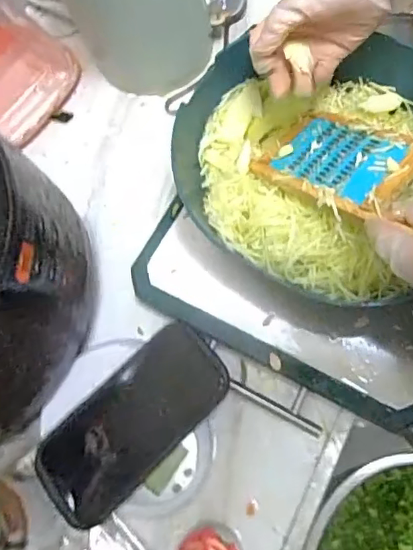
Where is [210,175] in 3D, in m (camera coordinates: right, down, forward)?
(0.005, -0.102, 0.523)

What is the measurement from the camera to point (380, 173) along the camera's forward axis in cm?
40.1

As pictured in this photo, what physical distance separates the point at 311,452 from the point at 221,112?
33.2 cm

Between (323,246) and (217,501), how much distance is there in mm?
239

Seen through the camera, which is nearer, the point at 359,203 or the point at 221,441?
the point at 359,203

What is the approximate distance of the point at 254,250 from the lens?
1.545 feet

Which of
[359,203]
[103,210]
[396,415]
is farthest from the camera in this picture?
[103,210]

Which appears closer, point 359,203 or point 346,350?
point 359,203

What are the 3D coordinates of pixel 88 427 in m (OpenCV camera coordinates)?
(-0.090, 0.115, 0.504)

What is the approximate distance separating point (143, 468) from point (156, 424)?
0.03 metres

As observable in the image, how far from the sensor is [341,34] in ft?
1.31

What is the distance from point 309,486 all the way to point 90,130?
438 mm

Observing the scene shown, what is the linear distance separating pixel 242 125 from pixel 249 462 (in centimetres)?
31.4

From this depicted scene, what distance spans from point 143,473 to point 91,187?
0.29 metres

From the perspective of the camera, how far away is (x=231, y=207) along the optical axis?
486 millimetres

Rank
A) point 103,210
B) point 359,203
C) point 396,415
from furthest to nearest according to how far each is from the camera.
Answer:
point 103,210
point 396,415
point 359,203

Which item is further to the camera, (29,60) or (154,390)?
(29,60)

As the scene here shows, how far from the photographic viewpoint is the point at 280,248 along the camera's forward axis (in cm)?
46.3

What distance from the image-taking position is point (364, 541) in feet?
2.19

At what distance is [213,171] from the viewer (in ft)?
1.71

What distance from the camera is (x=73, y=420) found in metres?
0.51

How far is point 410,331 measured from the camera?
0.50 meters

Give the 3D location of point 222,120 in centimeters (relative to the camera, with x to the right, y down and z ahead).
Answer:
(1.6, -15.9, 51.6)
